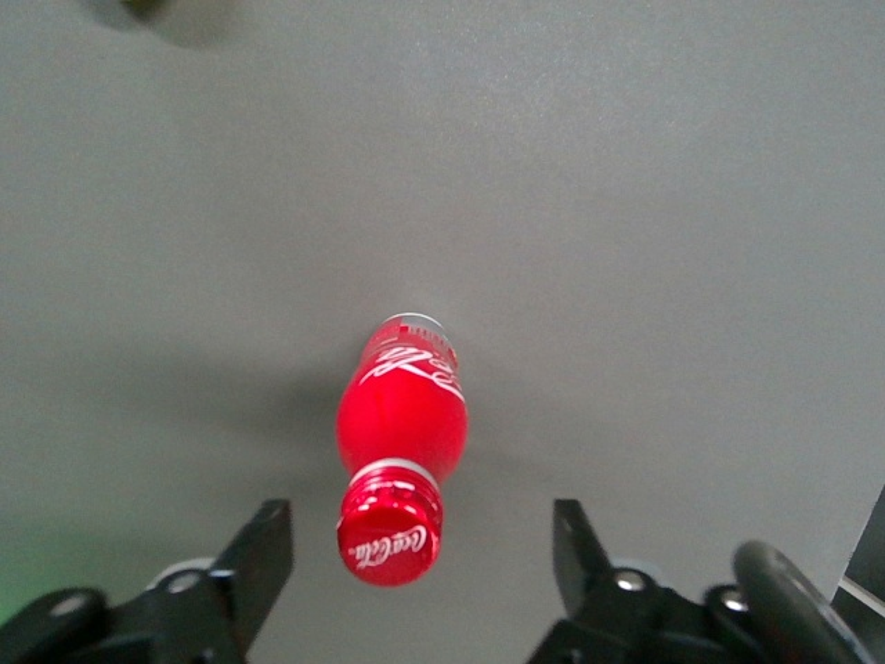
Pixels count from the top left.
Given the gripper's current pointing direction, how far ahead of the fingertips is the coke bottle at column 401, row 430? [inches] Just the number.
0.4
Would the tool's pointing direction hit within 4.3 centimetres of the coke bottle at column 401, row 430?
Yes.
